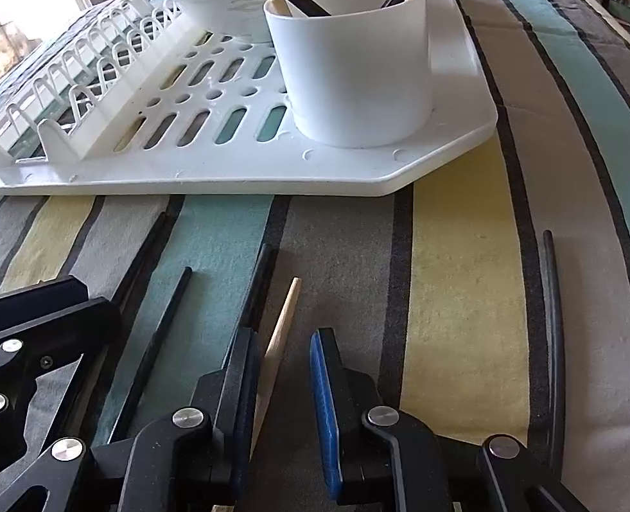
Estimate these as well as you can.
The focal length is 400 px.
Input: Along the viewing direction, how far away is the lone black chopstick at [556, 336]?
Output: about 0.117 m
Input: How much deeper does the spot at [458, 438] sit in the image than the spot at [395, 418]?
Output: about 0.027 m
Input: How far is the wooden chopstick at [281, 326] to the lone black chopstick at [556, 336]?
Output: about 0.096 m
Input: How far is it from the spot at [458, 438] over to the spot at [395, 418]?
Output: about 0.043 m
